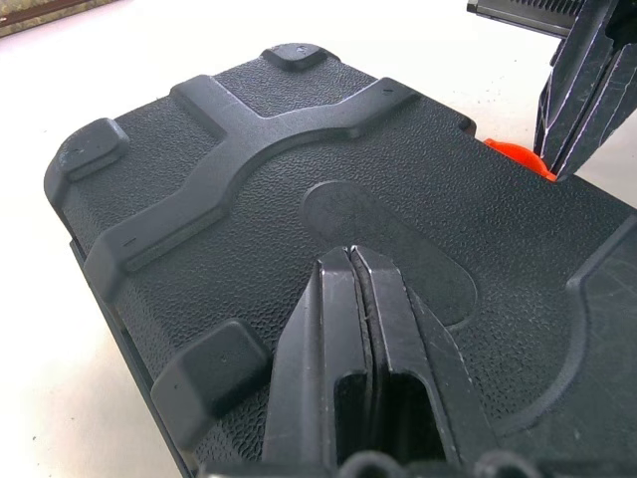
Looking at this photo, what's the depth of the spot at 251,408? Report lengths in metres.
0.095 metres from the camera.
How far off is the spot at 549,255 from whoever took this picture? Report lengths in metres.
Depth: 0.109 metres.
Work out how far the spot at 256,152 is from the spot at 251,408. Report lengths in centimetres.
roughly 8.9 centimetres
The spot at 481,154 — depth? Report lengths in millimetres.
The camera is 139 millimetres from the spot at 481,154.
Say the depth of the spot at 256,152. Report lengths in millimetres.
Estimated at 146 millimetres.
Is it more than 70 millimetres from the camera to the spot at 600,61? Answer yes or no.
Yes
